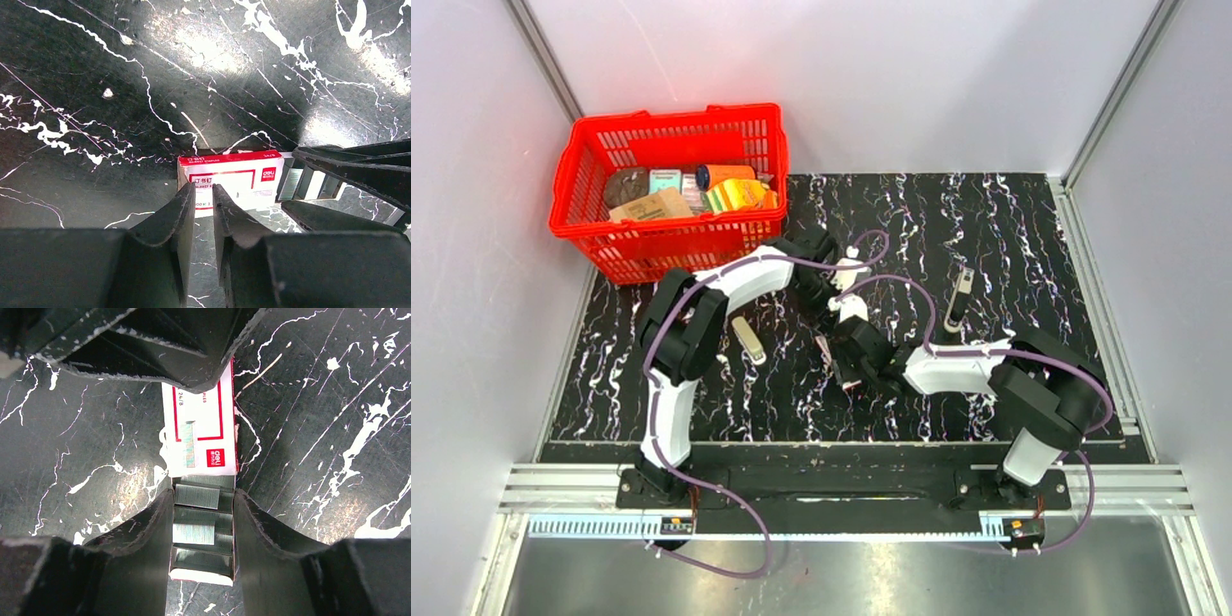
Q: Find the real distance, not the image one, between the tray seen at x=199, y=576 and the point at x=150, y=505. (Unit: inches) Format: JSON
A: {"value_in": 2.5}
Q: Tell me how far into the scene the point at x=192, y=603 sits, measured from the camera. (Unit: inches) Format: JSON
A: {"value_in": 6.5}
Q: Am I right that the point at x=150, y=505 is closer to the camera than the tray seen at x=199, y=576, or not? Format: JSON
A: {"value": true}
Q: What's the distance from my viewpoint to the point at x=73, y=533? (Unit: inches) Format: JSON
A: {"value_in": 6.7}
Q: Can you tell how far the point at x=261, y=366 is from the camera? (Unit: inches) Format: JSON
A: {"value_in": 5.6}
Q: Please report the distance between the lens and the point at x=158, y=338. (Unit: inches) Format: JSON
A: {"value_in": 2.8}
Q: Find the distance between the point at x=253, y=394 and the camera. (Unit: inches) Format: JSON
A: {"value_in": 5.7}
Q: How far away from the viewer does the point at x=107, y=471 sit? (Unit: inches) Format: JSON
A: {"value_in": 6.4}
